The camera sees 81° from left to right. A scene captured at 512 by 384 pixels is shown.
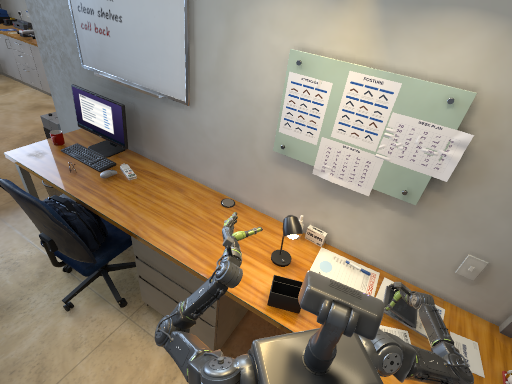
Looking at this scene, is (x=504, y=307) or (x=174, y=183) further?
(x=174, y=183)

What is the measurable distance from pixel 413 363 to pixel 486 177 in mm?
791

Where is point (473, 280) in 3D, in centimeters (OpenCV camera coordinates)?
(100.1, 40.7, 138.0)

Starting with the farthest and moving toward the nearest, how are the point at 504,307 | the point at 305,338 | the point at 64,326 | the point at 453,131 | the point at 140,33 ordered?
the point at 64,326
the point at 140,33
the point at 504,307
the point at 453,131
the point at 305,338

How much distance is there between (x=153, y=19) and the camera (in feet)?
5.403

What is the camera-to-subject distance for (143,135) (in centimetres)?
217.0

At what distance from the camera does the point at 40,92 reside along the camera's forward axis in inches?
196.30

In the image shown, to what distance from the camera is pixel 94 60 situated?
205.9 cm

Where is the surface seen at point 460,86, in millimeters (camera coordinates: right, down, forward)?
(743, -383, 1089)

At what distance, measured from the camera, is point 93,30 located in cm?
193.0

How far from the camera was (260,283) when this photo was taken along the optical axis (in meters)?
1.460

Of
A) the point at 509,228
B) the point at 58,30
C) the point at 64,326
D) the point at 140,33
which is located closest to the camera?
the point at 509,228

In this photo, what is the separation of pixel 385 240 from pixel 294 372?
103.7 cm

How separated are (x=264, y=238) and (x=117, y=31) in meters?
1.534

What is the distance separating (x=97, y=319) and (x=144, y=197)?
900 mm

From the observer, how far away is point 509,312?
137.0 cm

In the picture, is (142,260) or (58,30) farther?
(58,30)

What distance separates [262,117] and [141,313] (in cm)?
156.4

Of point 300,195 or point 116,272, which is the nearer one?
point 300,195

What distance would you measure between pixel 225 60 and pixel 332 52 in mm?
562

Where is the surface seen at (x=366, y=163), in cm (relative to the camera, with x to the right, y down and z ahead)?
(50.5, -13.0, 137.1)

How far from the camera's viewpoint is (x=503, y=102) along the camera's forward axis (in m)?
1.047

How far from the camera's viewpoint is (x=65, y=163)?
6.838 feet
